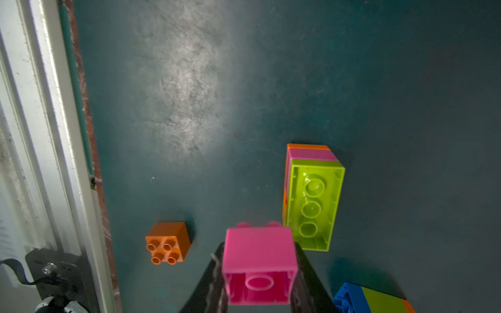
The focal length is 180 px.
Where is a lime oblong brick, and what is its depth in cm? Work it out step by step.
Location: (315, 180)
Opposite edges: (287, 202), (337, 206)
Apparent size = sqrt((337 - 287)**2 + (206 - 202)**2) = 50 px
Actual size ~ 3.3 cm
Distance from the camera = focal length * actual size / apparent size = 180 * 3.3 / 50 = 11.9 cm
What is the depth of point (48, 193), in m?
0.187
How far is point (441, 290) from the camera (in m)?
0.192
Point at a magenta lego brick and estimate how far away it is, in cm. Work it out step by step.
Location: (260, 261)
Opposite edges: (222, 265), (297, 262)
Apparent size = sqrt((297 - 222)**2 + (265 - 262)**2) = 75 px
Actual size ~ 3.1 cm
Distance from the camera = focal length * actual size / apparent size = 180 * 3.1 / 75 = 7.4 cm
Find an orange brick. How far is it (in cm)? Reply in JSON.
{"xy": [167, 240], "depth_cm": 17.4}
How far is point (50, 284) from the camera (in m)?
0.233
